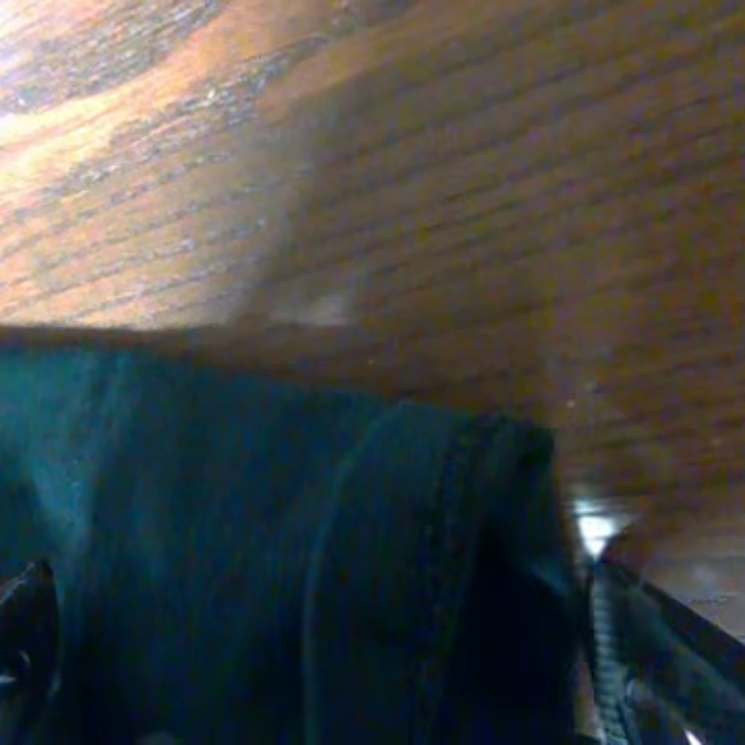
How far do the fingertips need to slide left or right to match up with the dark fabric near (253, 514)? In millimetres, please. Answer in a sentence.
For the fingers to line up with the dark fabric near (253, 514), the hand should shift 11 millimetres to the left.

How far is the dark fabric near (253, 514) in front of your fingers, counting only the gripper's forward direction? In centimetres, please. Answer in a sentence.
The approach depth from the fingertips to the dark fabric near (253, 514) is about 2.0 centimetres.

